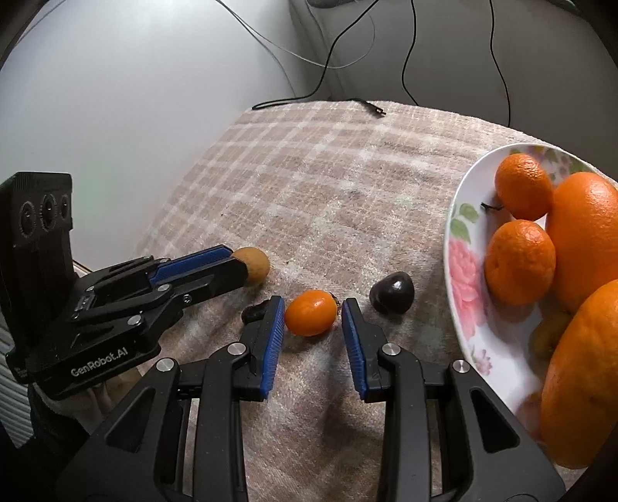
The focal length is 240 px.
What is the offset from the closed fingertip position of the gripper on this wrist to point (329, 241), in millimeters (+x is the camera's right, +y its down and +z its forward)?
(11, -38, 30)

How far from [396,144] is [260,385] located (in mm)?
199

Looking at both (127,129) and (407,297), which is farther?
(127,129)

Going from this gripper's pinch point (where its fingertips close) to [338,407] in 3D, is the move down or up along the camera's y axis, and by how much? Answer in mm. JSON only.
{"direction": "down", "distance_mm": 49}

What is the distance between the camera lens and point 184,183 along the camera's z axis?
28.7 centimetres

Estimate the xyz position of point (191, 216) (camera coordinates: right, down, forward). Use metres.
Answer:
(-0.130, -0.031, 0.236)

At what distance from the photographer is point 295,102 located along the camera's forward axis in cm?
45.1

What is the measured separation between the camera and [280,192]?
202 mm

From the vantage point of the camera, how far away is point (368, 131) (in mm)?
204

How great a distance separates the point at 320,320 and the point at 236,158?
22.3 centimetres

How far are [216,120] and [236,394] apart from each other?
0.39 meters

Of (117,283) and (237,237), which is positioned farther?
(237,237)

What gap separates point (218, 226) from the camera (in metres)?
0.21

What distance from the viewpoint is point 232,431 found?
1.77 inches

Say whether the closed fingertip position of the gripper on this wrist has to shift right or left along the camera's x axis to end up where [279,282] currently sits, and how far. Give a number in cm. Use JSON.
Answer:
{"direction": "left", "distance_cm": 2.2}

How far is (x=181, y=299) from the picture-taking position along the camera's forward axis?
102 mm

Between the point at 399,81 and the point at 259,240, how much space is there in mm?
459

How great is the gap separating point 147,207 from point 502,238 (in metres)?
0.39

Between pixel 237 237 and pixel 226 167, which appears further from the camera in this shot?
pixel 226 167

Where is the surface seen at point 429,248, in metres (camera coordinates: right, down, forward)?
(0.072, 0.002, 0.132)

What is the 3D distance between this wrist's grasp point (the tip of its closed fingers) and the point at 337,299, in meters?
0.02

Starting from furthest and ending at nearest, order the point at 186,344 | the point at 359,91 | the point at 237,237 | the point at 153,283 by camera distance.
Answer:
the point at 359,91 → the point at 237,237 → the point at 186,344 → the point at 153,283

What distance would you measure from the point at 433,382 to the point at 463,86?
1.650ft

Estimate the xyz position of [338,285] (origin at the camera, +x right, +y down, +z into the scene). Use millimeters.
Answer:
(17, 25, 142)

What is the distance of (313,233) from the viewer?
0.550 feet

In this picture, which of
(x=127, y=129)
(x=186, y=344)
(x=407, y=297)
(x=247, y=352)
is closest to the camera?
(x=247, y=352)

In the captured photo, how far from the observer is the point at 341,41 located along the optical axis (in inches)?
14.45
